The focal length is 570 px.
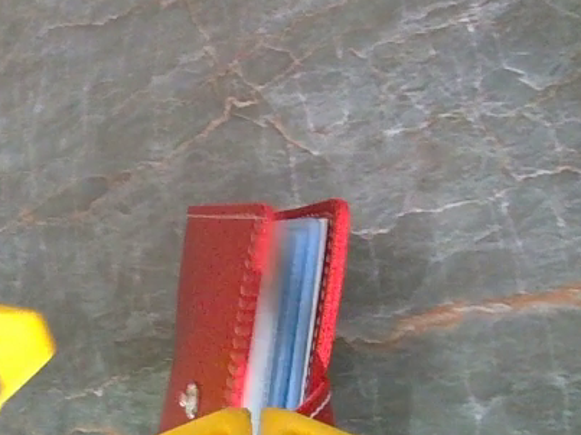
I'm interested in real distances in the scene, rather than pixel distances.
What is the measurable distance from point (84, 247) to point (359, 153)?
0.129 metres

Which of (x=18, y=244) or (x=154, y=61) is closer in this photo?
(x=154, y=61)

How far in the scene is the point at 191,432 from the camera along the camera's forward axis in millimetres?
79

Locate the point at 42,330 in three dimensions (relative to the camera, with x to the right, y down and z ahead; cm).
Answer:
(-7.8, 3.6, 17.3)

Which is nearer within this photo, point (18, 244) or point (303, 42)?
point (303, 42)

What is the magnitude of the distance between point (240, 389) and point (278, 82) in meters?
0.111

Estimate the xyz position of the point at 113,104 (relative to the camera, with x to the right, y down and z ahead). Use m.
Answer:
(-0.079, -0.050, 0.246)

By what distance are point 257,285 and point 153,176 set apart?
3.91 inches

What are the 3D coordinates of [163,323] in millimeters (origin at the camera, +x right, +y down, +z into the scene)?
(-47, 39, 205)

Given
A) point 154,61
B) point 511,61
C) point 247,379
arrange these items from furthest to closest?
point 154,61 > point 511,61 > point 247,379

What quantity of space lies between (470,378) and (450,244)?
3.6cm

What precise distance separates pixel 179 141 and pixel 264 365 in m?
0.112

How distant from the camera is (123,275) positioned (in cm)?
22.1

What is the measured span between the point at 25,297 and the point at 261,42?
0.513 ft

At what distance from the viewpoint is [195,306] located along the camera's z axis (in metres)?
0.160

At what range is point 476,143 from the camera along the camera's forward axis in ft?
0.524

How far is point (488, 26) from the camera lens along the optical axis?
165 millimetres

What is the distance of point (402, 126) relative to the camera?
17.2 cm

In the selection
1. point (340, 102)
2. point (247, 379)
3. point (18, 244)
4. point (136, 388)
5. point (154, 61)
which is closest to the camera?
point (247, 379)

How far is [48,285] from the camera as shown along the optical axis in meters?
0.244

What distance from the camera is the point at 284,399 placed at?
0.132 metres

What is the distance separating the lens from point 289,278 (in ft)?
0.458

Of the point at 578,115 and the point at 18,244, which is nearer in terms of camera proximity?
the point at 578,115
